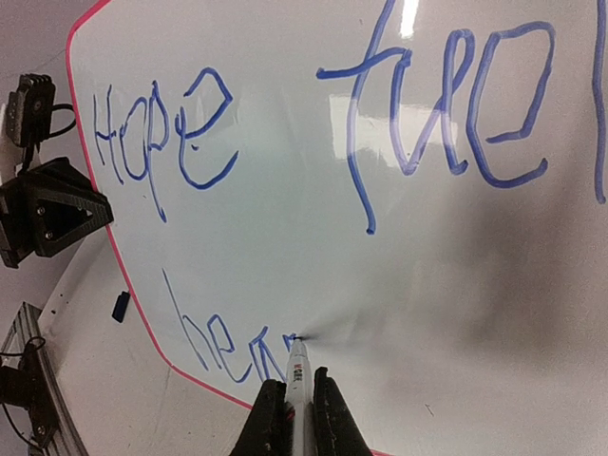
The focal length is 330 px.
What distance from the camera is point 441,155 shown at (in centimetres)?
9.4

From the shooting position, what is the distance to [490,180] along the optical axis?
0.09 metres

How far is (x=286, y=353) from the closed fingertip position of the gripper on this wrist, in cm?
8.2

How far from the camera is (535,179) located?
8.1cm

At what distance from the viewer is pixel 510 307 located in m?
0.10

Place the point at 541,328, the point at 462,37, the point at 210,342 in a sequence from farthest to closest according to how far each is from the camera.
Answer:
the point at 210,342 → the point at 541,328 → the point at 462,37

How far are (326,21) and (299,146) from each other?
0.05 metres

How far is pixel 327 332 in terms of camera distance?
0.15 m

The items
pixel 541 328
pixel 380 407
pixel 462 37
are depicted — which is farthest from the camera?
pixel 380 407

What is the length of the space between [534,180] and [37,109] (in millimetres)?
296

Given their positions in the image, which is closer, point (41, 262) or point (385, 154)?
point (385, 154)

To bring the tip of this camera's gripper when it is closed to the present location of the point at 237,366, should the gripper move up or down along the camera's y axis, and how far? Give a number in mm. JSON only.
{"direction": "down", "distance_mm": 43}

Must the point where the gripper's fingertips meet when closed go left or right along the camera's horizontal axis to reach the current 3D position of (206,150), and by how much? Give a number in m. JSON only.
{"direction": "left", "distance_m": 0.042}

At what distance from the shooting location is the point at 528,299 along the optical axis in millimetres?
96

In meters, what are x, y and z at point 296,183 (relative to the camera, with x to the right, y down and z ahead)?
(0.000, -0.017, 0.124)

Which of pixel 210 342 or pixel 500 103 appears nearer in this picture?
pixel 500 103

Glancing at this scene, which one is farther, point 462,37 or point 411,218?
point 411,218

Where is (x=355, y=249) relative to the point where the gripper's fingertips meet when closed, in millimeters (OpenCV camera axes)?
(20, -43, 30)

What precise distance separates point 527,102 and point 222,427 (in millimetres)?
320

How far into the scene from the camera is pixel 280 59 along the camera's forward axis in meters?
0.10

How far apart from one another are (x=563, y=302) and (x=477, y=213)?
0.162 feet

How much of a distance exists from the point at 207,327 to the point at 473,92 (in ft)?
0.64

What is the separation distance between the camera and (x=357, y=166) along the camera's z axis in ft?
0.36

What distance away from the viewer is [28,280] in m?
0.49

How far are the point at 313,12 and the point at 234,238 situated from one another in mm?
104

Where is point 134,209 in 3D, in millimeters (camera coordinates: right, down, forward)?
(-103, -12, 190)

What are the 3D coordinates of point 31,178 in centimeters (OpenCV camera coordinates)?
(-20.4, -3.8, 19.3)
